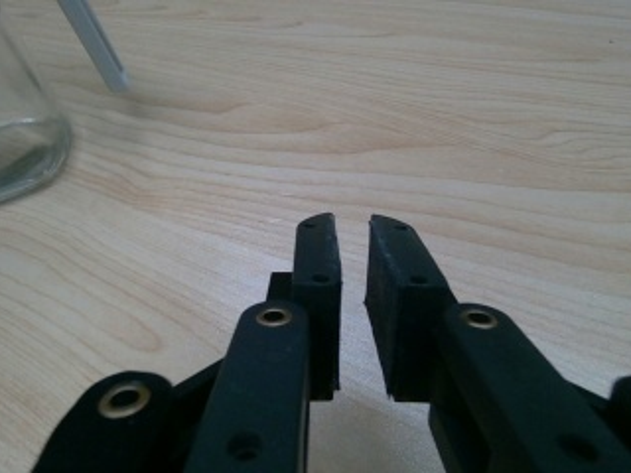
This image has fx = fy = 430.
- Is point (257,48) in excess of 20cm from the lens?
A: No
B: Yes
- B
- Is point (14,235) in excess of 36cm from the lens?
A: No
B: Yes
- A
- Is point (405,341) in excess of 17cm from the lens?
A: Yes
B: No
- B
